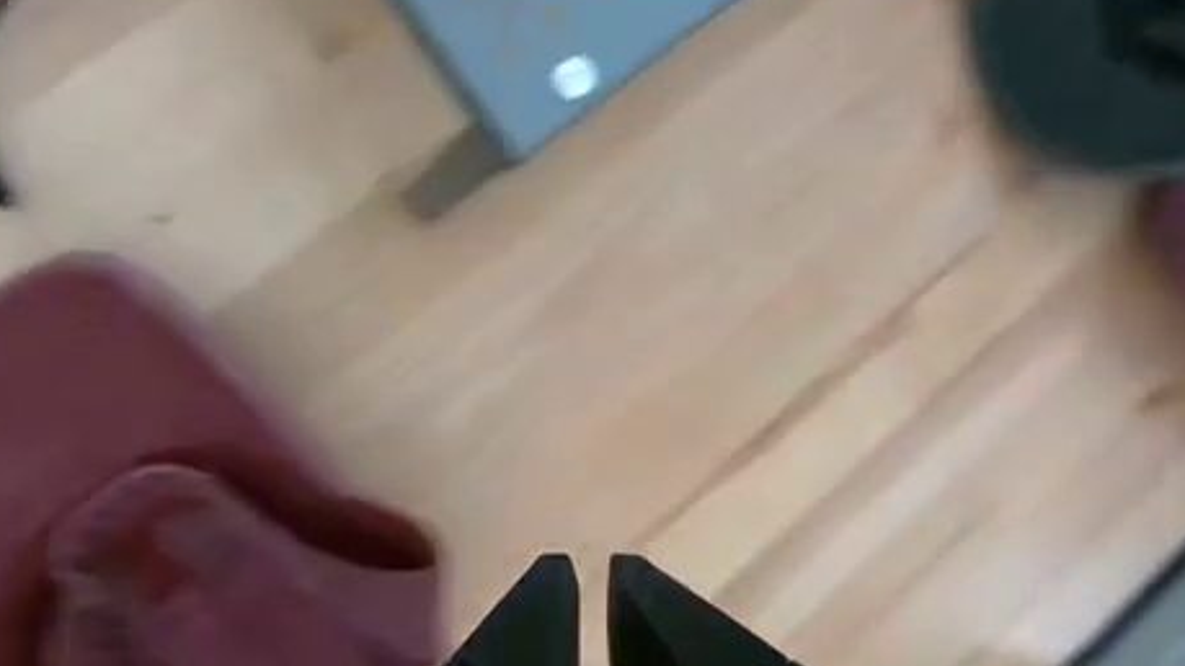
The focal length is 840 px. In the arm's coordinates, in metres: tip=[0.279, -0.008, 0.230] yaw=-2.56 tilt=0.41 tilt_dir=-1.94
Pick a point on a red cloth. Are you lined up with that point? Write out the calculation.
Red cloth: at (109, 587)
Going straight down, the gripper lands at: (337, 421)
Error right in the image ≈ -0.084 m
Error up in the image ≈ -0.053 m
Image right, in the arm's axes = (cos(yaw), sin(yaw)) = (cos(-2.56), sin(-2.56)) = (-0.836, -0.549)
Image up, in the arm's axes = (-sin(yaw), cos(yaw)) = (0.549, -0.836)
Move = error right × image right + error up × image up = -0.084 × (-0.836, -0.549) + (-0.053) × (0.549, -0.836) = (0.041, 0.090) m
Goal = tip + move = (0.279, -0.008) + (0.041, 0.090) = (0.320, 0.082) m
Distance to move = √(0.041² + 0.090²) = 0.099 m
Lined up (within 0.02 m)? 0.099 ≥ 0.02, so no
